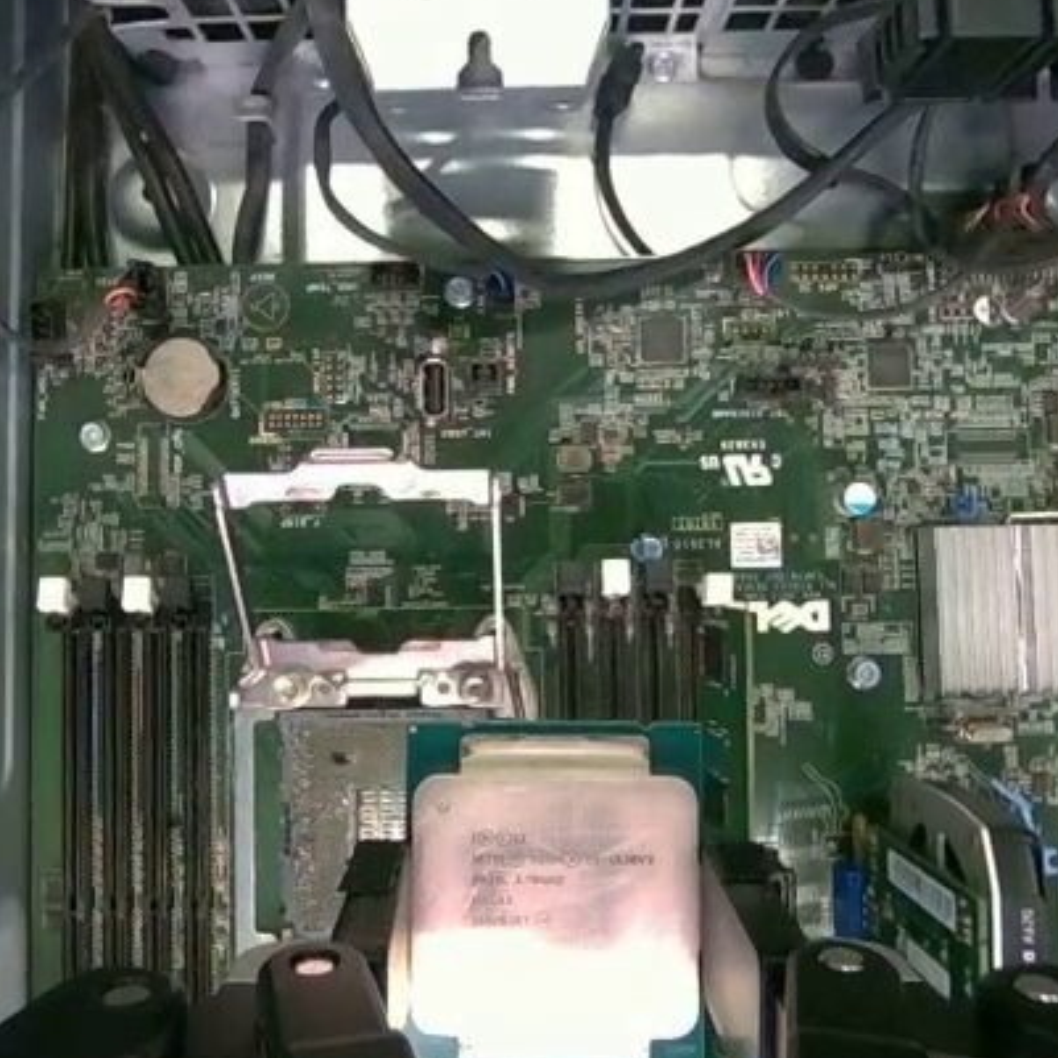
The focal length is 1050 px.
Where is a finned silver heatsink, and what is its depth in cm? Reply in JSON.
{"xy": [1017, 597], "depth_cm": 25.5}
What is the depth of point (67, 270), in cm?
27.3
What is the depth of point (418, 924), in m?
0.152
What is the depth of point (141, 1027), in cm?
9.7
